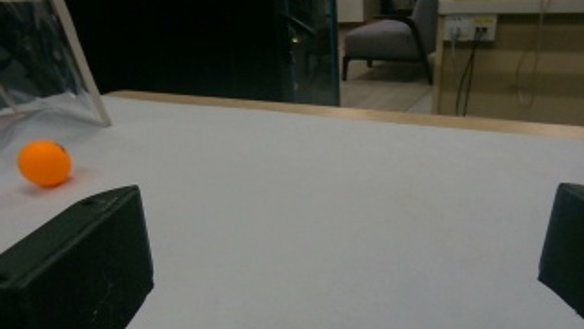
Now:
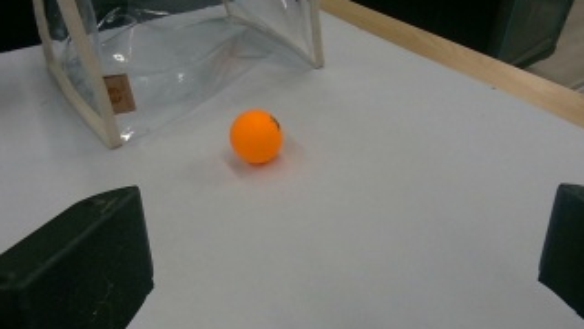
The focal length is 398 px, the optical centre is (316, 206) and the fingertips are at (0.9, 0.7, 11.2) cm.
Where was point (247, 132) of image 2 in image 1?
[33, 158]
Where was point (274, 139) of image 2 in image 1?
[63, 161]
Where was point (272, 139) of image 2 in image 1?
[61, 161]
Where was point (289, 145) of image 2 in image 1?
[82, 169]
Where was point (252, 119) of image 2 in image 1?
[37, 146]
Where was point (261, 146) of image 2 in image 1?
[51, 168]
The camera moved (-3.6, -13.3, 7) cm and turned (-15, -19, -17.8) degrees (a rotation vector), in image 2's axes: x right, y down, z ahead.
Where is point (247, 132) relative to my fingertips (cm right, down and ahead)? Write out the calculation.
Match in image 1: (33, 158)
Lens distortion: small
Corrected for the turn = (33, 158) rotated by (15, 19, 17.8) degrees = (222, 1)
Parallax in y = 1 - 132 = -131 px
Pixels from centre = 1 - 206 = -205 px
Depth = (focal length * move down - pixels from centre * move ahead) / parallax = (398 * (-13.3) - (-205) * 7) / (-131) = (-5293.4 - (-1435)) / (-131) = -3858.4 / (-131) = 29.5 cm
Right of the camera = (x - centre x) * depth / focal length = (247 - 316) * 29.5 / 398 = -5.1 cm
Down from the camera = (y - centre y) * depth / focal length = (132 - 206) * 29.5 / 398 = -5.5 cm
From the fingertips = (right, down, depth) - fingertips = (-5.1, -5.5, 29.5) - (0.9, 0.7, 11.2) = (-6.0, -6.2, 18.3) cm
Would the fingertips close on that exact spot? no
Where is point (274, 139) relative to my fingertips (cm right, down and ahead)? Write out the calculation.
Match in image 1: (63, 161)
Lens distortion: small
Corrected for the turn = (63, 161) rotated by (15, 19, 17.8) degrees = (246, 10)
Parallax in y = 10 - 139 = -129 px
Pixels from centre = 10 - 206 = -196 px
Depth = (focal length * move down - pixels from centre * move ahead) / parallax = (398 * (-13.3) - (-196) * 7) / (-129) = (-5293.4 - (-1372)) / (-129) = -3921.4 / (-129) = 30.4 cm
Right of the camera = (x - centre x) * depth / focal length = (274 - 316) * 30.4 / 398 = -3.2 cm
Down from the camera = (y - centre y) * depth / focal length = (139 - 206) * 30.4 / 398 = -5.1 cm
From the fingertips = (right, down, depth) - fingertips = (-3.2, -5.1, 30.4) - (0.9, 0.7, 11.2) = (-4.1, -5.8, 19.2) cm
Would the fingertips close on that exact spot? no
